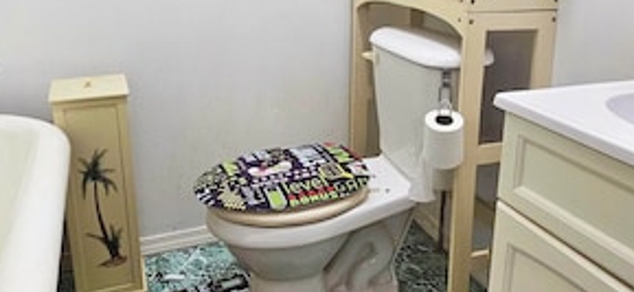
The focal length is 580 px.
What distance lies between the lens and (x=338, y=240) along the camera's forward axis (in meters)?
1.55

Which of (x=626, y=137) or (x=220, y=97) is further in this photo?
(x=220, y=97)

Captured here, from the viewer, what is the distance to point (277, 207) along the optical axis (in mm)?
1455

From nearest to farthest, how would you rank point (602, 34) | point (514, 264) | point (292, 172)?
point (514, 264) < point (602, 34) < point (292, 172)

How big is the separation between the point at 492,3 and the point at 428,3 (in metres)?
0.20

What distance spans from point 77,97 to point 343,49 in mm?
898

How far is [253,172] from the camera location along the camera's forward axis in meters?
1.60

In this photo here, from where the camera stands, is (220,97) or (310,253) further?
(220,97)

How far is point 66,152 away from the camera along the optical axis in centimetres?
142

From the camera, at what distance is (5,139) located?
1586 mm

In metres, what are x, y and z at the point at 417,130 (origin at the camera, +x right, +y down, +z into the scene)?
(0.27, -0.04, 1.53)

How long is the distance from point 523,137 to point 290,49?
3.92 feet

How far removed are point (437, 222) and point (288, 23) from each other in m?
0.89

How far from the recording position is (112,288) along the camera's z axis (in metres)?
1.85

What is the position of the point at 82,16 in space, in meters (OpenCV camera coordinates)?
(-0.70, -0.40, 1.77)

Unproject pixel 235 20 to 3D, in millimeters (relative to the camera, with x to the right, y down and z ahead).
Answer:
(-268, -425, 1929)

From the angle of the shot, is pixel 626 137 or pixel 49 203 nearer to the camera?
pixel 626 137

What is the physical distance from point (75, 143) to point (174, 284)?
1.80ft

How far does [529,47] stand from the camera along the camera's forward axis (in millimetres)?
1549

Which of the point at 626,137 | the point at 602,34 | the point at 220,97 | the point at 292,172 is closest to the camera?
the point at 626,137

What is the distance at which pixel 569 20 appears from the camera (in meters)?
1.38

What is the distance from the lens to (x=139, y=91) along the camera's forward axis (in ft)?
6.27

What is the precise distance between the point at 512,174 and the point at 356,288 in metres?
0.85
